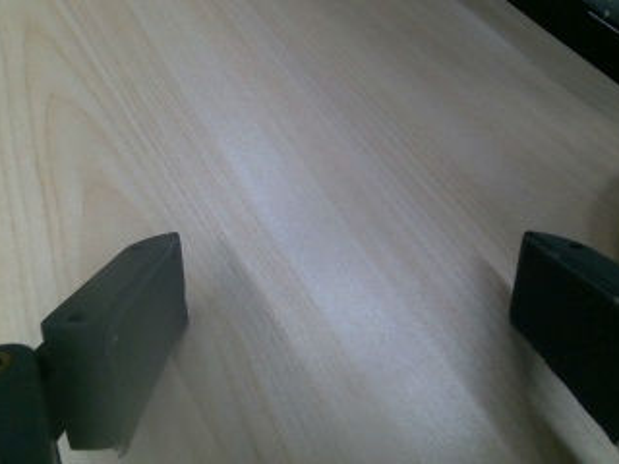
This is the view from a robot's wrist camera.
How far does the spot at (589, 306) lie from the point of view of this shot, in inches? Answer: Approx. 2.7 inches.
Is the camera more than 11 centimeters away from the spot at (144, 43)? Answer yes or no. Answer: Yes.
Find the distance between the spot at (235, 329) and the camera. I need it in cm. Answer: Approx. 10.1 centimeters.
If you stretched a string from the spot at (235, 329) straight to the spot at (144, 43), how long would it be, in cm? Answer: Approx. 11.5 centimeters.
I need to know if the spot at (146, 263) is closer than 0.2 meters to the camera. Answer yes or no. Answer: Yes.
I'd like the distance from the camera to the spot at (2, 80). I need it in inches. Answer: Approx. 5.7 inches.
